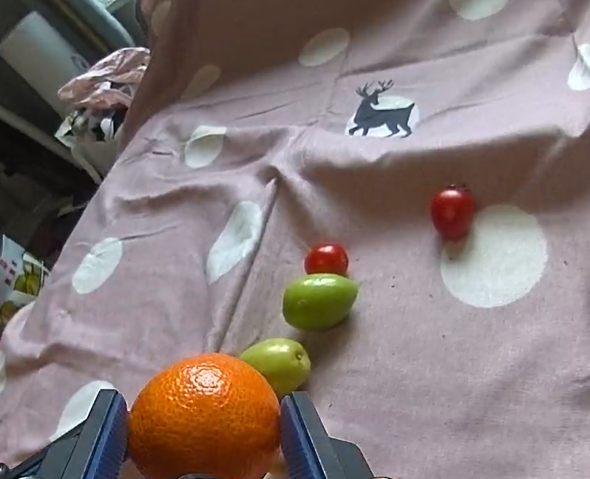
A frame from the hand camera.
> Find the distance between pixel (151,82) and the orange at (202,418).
62.5 cm
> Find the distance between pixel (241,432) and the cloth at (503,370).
15.5 cm
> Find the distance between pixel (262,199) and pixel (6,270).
83.7 cm
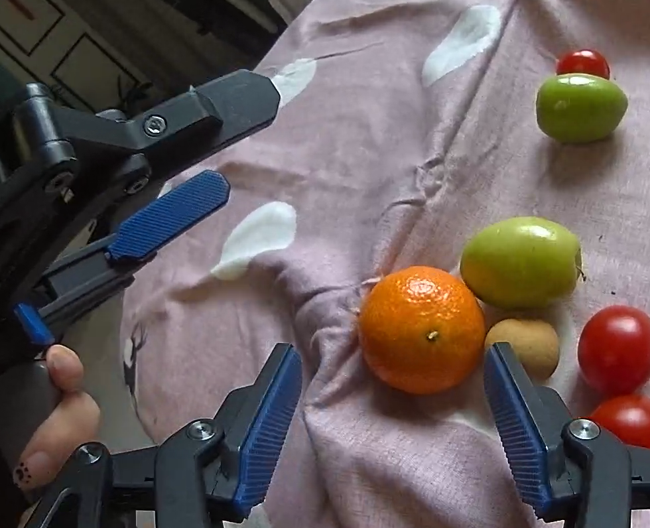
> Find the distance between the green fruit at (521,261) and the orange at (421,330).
3.9 cm
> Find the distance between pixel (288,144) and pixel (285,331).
15.3 cm
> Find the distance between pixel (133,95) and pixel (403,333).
233.3 cm
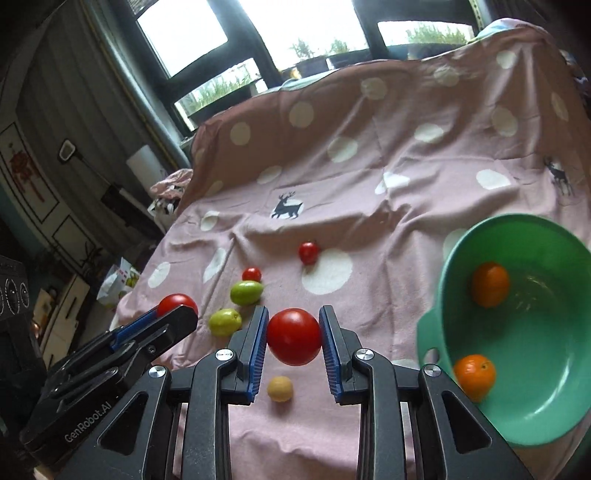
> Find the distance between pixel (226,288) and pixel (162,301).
19.2 cm
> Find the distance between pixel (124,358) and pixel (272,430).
14.7 cm
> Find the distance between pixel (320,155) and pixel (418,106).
26.3 cm
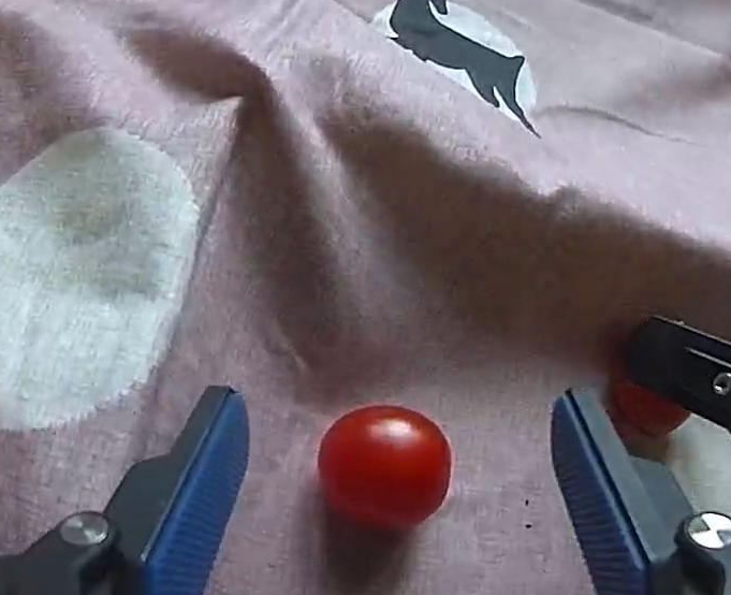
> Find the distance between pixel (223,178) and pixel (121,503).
7.8 cm
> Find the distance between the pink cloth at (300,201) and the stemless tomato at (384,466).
6.2 cm
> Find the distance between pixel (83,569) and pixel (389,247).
10.7 cm
